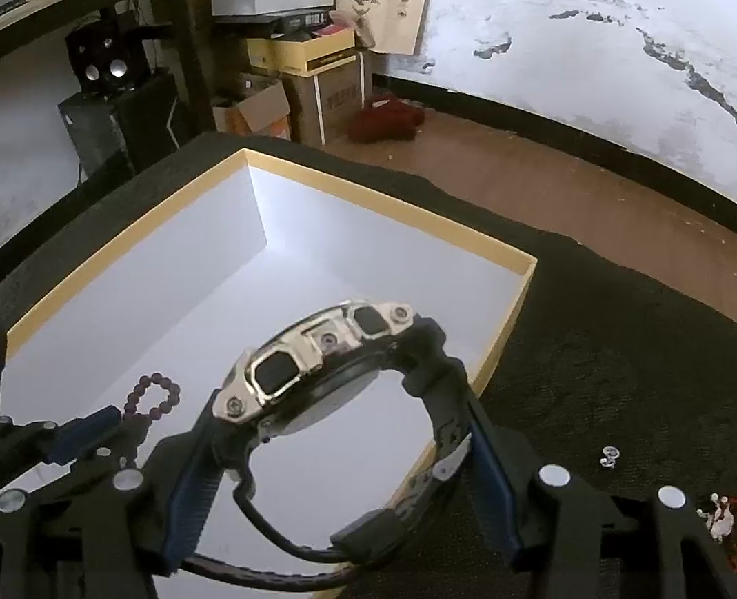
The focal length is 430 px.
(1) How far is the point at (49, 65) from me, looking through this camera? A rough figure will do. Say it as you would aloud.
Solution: Eighty centimetres.
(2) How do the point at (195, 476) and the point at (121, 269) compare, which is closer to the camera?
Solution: The point at (195, 476).
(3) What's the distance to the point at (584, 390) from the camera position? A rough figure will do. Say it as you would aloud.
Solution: Twenty-nine centimetres.
